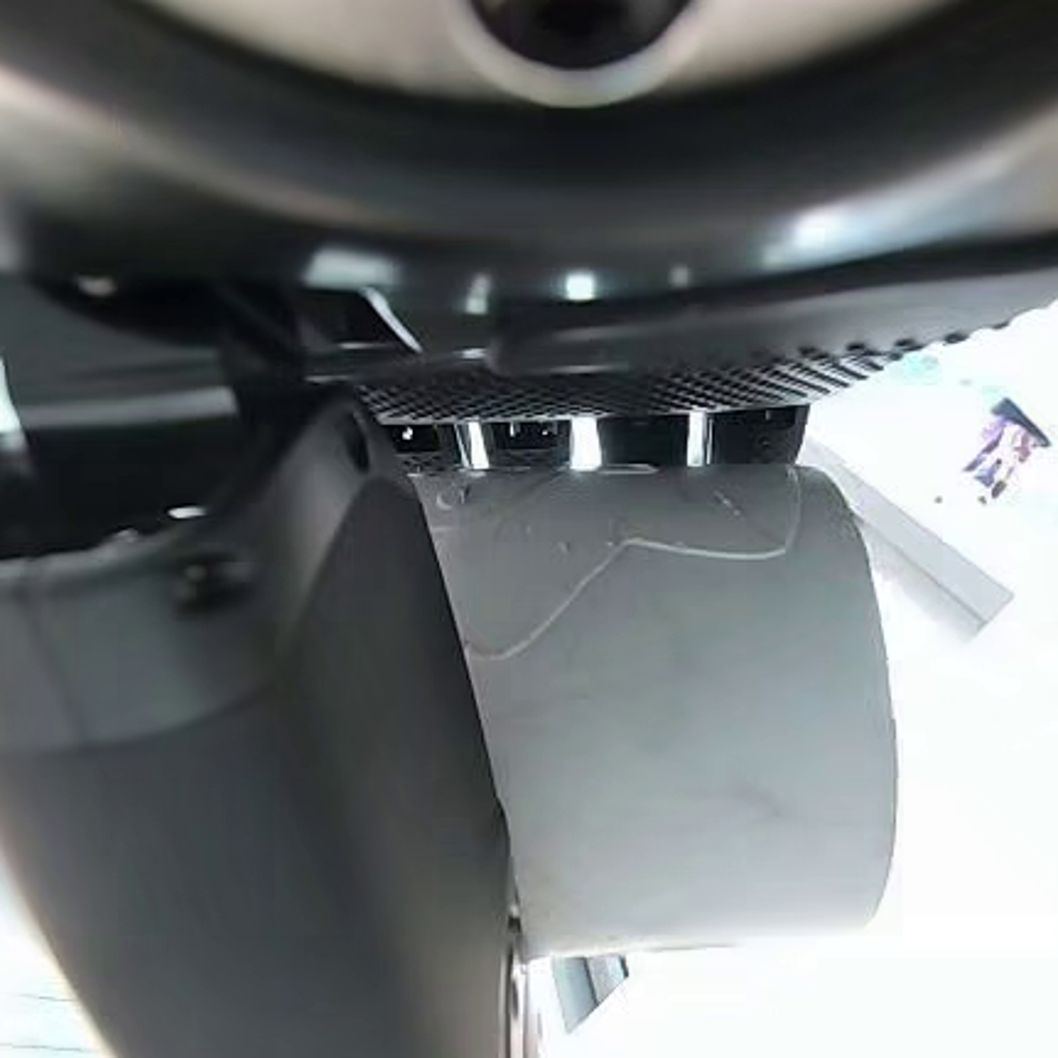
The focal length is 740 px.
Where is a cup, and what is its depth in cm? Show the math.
Position in the image: (688, 705)
Endpoints: (643, 472), (698, 943)
Size in the image = √((698 - 643)² + (943 - 472)²) = 474 px
Actual size ≈ 6.0 cm
Depth = focal length · actual size / size in the image = 740 · 6.0 / 474 = 9.4 cm
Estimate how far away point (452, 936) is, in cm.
6.9
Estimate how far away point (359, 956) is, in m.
0.06
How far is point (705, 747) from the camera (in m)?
0.09
